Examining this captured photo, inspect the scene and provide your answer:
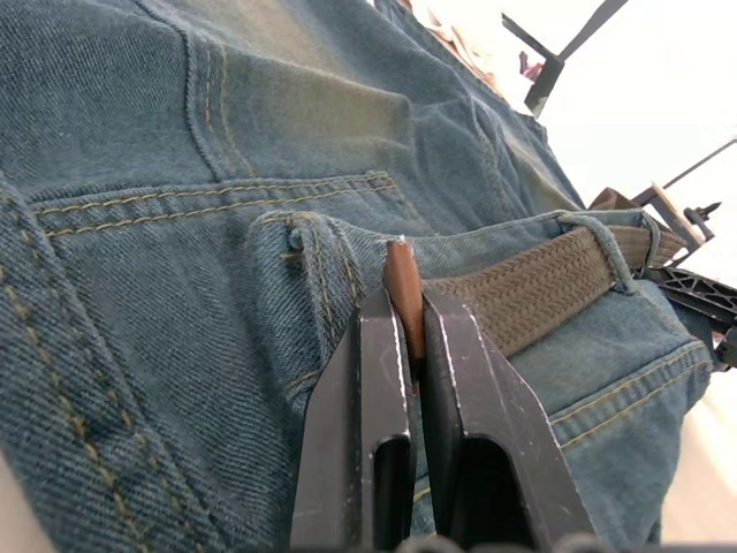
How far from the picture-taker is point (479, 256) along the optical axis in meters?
0.163

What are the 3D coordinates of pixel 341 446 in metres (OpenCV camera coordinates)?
(-0.003, 0.023, 0.060)

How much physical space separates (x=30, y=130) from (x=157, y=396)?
0.213 ft

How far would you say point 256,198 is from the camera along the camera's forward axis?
0.419 feet

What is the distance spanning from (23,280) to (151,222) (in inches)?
1.18

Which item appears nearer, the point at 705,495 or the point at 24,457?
the point at 24,457

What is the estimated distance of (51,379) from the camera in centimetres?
6.7

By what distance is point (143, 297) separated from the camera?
0.086m

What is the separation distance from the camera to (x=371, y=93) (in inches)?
8.37

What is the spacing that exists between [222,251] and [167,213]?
15 mm

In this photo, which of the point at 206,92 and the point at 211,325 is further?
the point at 206,92

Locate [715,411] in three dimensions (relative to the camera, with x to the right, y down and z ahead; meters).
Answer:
(0.220, 0.086, 0.281)

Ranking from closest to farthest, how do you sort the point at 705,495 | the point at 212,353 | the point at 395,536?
the point at 395,536, the point at 212,353, the point at 705,495

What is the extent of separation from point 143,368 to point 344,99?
15.3cm

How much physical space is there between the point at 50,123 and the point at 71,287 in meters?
0.045

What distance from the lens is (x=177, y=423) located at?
0.248 feet

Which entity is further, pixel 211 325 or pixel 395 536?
pixel 211 325

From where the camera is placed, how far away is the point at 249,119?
149 millimetres

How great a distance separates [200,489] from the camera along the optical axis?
0.071 m

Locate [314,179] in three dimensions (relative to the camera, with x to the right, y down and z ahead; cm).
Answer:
(-1.8, -3.3, 15.7)

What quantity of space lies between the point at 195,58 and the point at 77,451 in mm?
117

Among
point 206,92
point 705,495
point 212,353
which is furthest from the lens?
point 705,495

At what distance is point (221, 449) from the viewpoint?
3.07 inches
